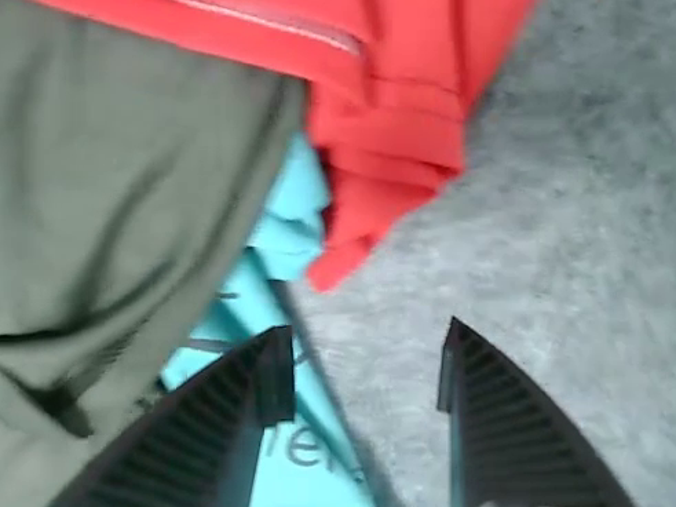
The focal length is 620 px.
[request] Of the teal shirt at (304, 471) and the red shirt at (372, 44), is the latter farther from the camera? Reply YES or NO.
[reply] NO.
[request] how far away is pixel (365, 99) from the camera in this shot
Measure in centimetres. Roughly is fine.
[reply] 14 cm.
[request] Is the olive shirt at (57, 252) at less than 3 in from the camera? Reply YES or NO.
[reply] NO.
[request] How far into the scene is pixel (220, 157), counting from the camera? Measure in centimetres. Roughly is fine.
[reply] 14 cm.
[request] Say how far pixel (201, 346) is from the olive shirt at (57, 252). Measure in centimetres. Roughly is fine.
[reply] 5 cm.
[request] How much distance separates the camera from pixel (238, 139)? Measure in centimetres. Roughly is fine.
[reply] 14 cm.
